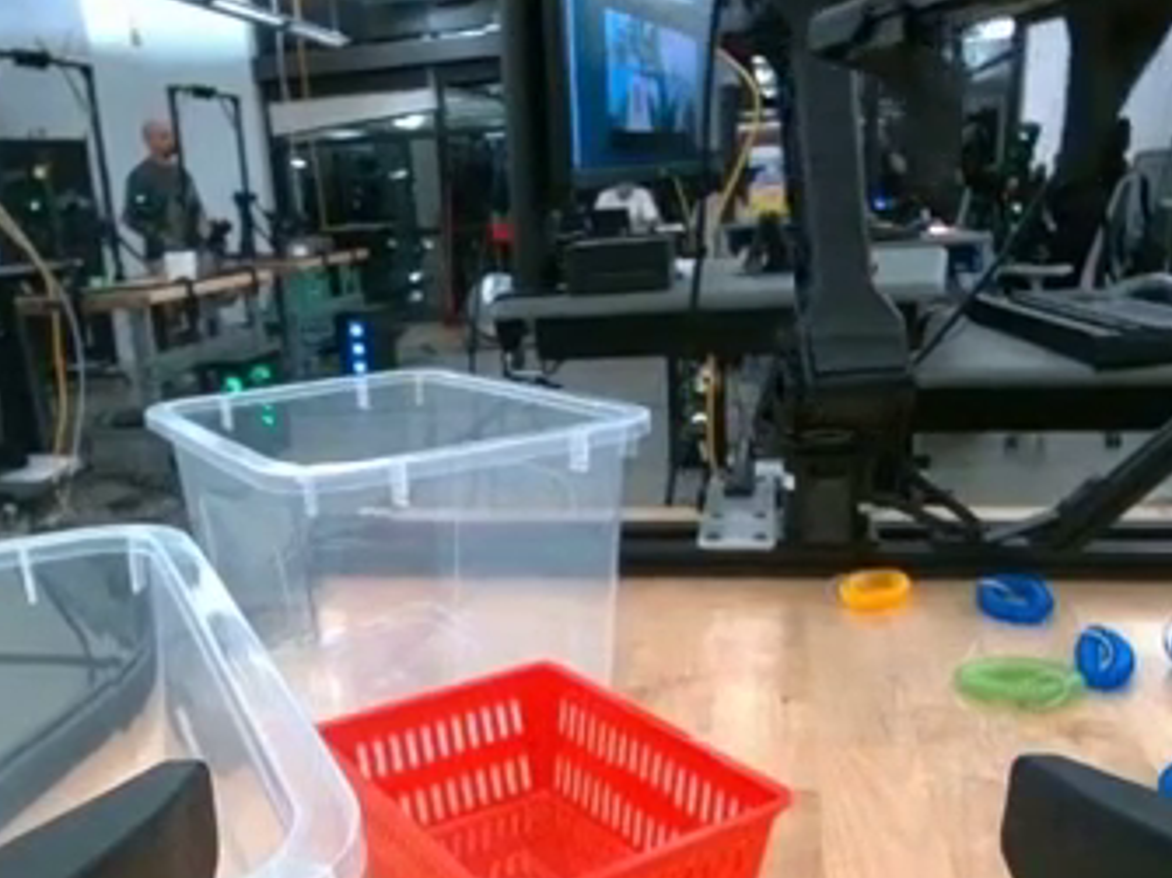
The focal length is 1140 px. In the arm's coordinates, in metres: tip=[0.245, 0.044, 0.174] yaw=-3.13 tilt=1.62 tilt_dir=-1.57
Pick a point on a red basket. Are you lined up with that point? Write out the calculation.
Red basket: at (558, 816)
Where the gripper would land, going straight down: below the image
Offset right in the image ≈ 0.003 m
Offset up in the image ≈ 0.307 m
Image right, in the arm's axes = (cos(yaw), sin(yaw)) = (cos(-3.13), sin(-3.13)) = (-1.000, -0.012)
Image up, in the arm's axes = (-sin(yaw), cos(yaw)) = (0.012, -1.000)
Move = offset right · image right + offset up · image up = 0.003 · (-1.000, -0.012) + 0.307 · (0.012, -1.000) = (0.001, -0.307) m
Target = tip + move = (0.245, 0.044) + (0.001, -0.307) = (0.246, -0.263) m
Distance to move = √(0.001² + (-0.307)²) = 0.307 m
Lined up (within 0.02 m)? 0.307 ≥ 0.02, so no
